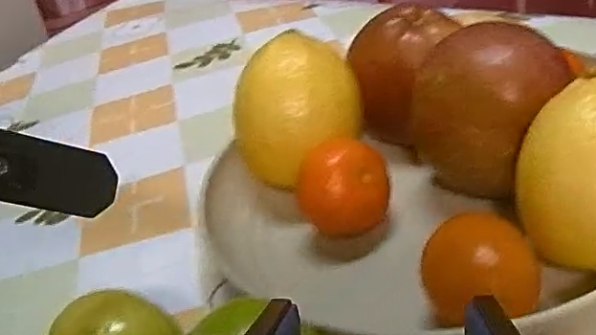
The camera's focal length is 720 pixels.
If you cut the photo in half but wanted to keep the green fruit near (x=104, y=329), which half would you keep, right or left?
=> left
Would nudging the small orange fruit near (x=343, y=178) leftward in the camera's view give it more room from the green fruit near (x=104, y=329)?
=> no
